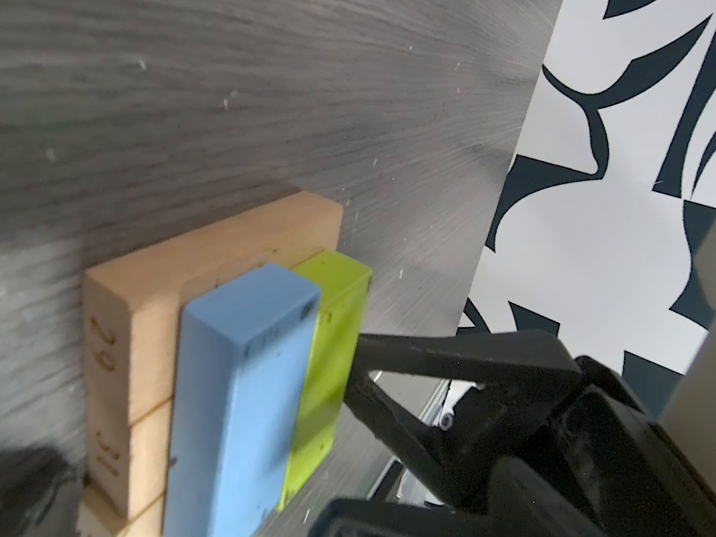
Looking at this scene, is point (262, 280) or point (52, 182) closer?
point (52, 182)

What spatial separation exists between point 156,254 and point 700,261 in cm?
13.0

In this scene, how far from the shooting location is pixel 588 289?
59.5cm

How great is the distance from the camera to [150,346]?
0.08 m

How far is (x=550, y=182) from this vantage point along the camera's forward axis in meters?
0.58

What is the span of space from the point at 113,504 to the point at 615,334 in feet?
1.98

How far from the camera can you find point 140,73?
7.4cm

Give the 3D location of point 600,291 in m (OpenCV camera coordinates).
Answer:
(0.265, 0.021, 0.591)

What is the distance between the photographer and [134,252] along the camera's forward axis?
0.09 metres

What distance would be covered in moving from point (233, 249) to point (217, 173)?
1.7 cm

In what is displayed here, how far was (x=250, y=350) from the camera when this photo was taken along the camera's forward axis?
0.281ft

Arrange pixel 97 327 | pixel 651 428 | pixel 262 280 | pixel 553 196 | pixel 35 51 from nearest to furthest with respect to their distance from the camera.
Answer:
1. pixel 35 51
2. pixel 97 327
3. pixel 262 280
4. pixel 651 428
5. pixel 553 196

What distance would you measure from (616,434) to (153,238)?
0.14 meters

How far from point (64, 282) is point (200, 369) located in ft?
0.10

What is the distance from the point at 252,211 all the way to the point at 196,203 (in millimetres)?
21

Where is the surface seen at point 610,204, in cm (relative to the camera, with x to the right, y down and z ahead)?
(26.6, -6.9, 56.1)

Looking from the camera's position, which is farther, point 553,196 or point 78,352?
point 553,196

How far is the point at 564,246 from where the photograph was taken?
592 millimetres

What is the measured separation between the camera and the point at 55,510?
8.3 centimetres

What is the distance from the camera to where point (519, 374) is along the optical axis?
15.9cm

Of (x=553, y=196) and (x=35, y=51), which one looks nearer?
(x=35, y=51)

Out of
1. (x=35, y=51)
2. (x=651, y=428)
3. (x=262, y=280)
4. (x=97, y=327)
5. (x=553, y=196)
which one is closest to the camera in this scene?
(x=35, y=51)

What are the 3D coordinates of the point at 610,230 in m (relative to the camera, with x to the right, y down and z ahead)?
(0.269, -0.042, 0.569)
